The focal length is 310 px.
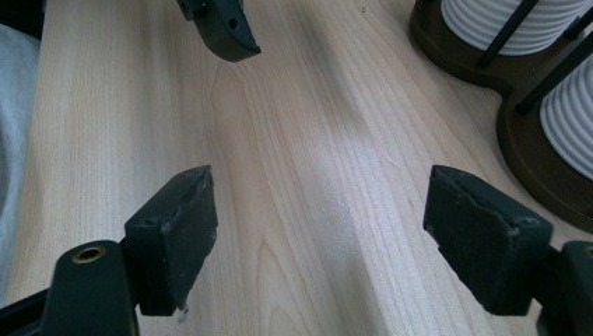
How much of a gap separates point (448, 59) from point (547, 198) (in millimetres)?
97

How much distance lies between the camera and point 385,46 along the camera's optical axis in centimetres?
21.1

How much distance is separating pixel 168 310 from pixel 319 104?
14.8 cm

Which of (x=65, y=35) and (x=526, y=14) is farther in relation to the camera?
(x=65, y=35)

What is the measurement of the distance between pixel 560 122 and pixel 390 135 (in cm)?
8.3

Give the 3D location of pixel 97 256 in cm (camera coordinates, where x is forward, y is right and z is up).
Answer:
(6.3, -4.1, -1.9)

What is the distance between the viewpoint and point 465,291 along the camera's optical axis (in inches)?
5.58

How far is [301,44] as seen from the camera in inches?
8.43

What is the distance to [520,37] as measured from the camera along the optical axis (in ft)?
0.575

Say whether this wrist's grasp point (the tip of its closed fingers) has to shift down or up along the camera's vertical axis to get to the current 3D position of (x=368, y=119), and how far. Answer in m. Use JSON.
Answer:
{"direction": "up", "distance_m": 0.036}

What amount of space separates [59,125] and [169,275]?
0.180 metres

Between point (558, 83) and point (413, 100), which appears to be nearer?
point (558, 83)

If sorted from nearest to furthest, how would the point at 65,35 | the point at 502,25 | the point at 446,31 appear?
the point at 502,25 → the point at 446,31 → the point at 65,35

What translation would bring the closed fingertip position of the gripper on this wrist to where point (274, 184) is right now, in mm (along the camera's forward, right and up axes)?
(56, -20, -3)

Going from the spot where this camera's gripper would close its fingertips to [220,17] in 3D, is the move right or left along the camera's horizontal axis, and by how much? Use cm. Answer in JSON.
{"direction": "left", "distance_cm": 3.2}

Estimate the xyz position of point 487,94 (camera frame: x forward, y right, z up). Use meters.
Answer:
(0.191, 0.121, 0.046)

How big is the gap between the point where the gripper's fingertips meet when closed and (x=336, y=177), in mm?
58

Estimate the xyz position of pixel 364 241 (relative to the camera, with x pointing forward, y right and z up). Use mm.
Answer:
(153, 35, -37)

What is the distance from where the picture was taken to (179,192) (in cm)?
7.8

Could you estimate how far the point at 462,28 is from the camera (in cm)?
19.0

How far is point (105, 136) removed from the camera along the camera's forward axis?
0.185 m

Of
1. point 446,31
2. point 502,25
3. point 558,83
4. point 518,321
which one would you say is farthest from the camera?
point 446,31

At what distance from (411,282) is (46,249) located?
0.185 meters

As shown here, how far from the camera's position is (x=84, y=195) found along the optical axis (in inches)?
6.62

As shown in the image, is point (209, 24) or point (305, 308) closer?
point (209, 24)

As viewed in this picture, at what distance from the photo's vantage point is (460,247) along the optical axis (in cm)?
8.0

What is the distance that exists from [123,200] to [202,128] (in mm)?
60
